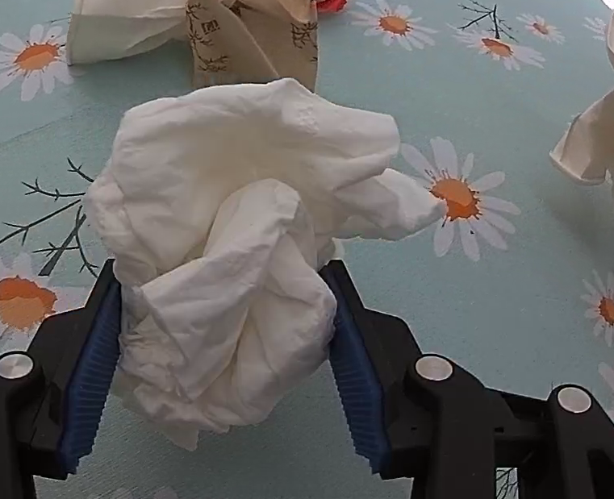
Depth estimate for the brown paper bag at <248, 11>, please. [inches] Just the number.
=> 5.8
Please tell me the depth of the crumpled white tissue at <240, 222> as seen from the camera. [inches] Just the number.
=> 3.7
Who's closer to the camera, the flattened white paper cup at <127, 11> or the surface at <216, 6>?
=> surface at <216, 6>
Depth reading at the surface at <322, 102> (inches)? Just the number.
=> 4.3
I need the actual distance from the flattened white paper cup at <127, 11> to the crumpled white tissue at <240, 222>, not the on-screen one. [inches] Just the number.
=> 5.4
